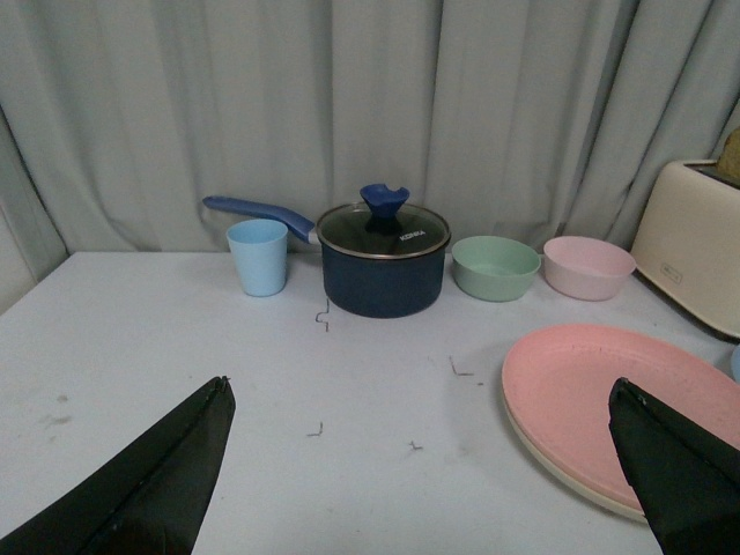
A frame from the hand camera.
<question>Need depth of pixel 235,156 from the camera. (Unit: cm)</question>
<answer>60.0 centimetres</answer>
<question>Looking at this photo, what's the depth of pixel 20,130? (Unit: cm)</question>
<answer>57.5 centimetres</answer>
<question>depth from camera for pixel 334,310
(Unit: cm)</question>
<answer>58.5 centimetres</answer>
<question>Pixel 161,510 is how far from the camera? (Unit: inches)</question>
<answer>2.9 inches</answer>
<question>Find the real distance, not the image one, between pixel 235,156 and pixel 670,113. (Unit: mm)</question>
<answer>564 millimetres</answer>
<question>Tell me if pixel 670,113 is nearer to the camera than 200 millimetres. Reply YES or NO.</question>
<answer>NO</answer>
